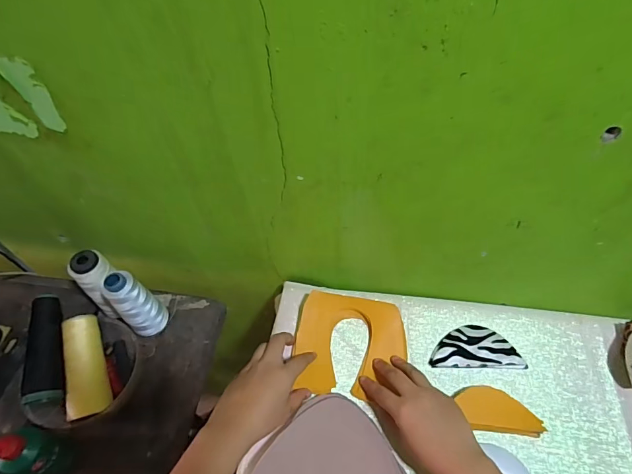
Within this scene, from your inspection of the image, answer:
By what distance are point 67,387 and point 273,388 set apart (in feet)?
0.750

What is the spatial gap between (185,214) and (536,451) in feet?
1.591

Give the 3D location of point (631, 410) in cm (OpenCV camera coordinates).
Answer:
(36.6, 20.2, 44.3)

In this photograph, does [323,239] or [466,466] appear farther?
[323,239]

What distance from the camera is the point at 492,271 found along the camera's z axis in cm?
47.6

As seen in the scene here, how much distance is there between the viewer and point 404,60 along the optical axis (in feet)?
0.934

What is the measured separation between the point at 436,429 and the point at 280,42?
373mm

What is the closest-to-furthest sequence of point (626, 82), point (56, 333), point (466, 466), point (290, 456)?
point (626, 82) < point (466, 466) < point (290, 456) < point (56, 333)

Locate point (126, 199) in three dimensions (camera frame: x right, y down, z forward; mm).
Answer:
(-228, -46, 493)

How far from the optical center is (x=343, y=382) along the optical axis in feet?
1.593

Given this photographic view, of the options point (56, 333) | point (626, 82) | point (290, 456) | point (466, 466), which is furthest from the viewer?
point (56, 333)

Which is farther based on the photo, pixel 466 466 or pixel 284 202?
pixel 284 202

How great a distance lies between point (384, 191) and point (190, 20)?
0.220m

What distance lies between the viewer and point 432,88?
299 mm

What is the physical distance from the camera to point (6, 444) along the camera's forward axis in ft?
1.264

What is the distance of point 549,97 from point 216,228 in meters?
0.380

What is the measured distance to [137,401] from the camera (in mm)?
488

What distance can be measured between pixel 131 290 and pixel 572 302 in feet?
1.798

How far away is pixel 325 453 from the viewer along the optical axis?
0.420 meters

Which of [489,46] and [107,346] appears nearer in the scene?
[489,46]

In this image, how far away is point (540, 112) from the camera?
300mm

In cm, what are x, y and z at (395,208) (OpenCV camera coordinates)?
(8.5, -3.0, 41.9)

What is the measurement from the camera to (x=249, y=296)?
642 millimetres
